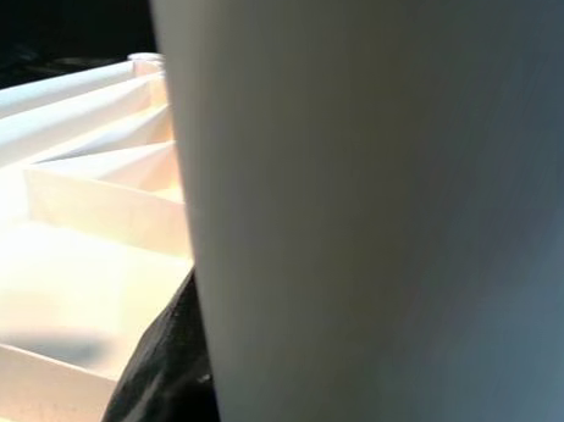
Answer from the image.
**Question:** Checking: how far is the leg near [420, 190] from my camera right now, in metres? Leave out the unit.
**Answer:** 0.052

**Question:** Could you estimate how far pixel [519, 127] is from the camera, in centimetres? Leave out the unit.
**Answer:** 4.8

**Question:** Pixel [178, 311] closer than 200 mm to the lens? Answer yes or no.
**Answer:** yes

